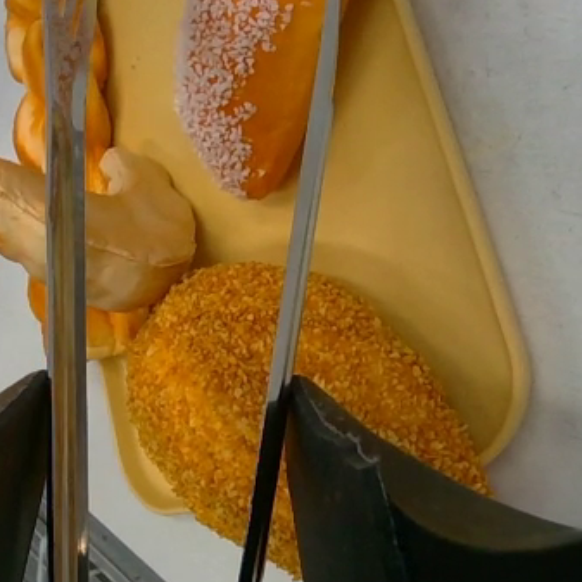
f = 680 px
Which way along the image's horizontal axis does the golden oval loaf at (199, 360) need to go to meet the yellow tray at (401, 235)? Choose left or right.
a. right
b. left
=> a. right
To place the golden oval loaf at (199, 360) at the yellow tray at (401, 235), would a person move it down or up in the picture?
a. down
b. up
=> b. up
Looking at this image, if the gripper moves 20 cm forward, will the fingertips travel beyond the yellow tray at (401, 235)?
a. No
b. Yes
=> b. Yes
